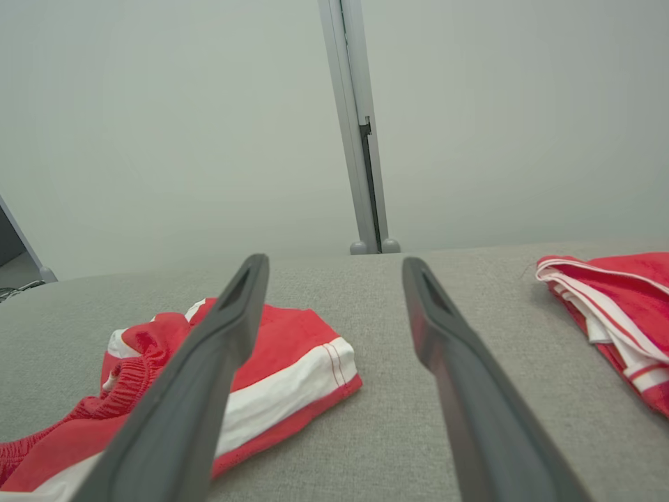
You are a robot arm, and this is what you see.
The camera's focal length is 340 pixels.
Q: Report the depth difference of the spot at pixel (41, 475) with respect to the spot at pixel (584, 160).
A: -39.1 cm.
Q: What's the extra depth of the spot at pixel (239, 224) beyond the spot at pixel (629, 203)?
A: 20.1 cm.
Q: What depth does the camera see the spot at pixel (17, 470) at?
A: 19.9 cm.
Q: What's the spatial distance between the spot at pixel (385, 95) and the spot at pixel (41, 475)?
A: 64.6 cm.
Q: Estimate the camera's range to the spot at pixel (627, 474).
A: 17.3 cm.
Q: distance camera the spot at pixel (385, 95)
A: 61.3 cm.
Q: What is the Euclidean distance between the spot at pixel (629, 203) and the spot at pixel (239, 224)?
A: 78.9 cm.
